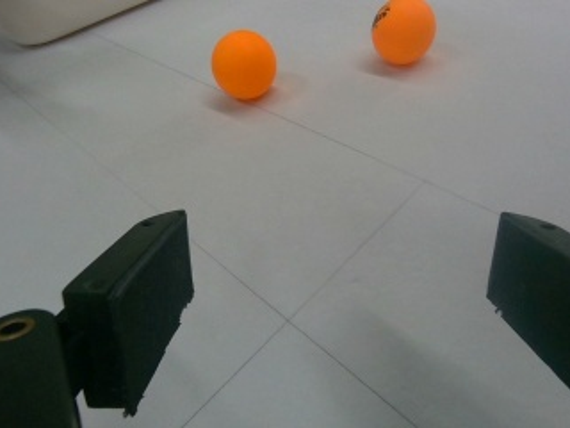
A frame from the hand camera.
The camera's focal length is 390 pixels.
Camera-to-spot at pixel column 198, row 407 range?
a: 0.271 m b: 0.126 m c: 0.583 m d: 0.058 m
b: 0.126 m
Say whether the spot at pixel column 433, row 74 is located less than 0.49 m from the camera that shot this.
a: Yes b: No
a: Yes
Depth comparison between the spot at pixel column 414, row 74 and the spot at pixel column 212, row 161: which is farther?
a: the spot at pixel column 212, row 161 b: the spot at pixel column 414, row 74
b: the spot at pixel column 414, row 74
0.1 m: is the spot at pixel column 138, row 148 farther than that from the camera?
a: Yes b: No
a: Yes
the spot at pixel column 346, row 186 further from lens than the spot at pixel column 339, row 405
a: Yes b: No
a: Yes
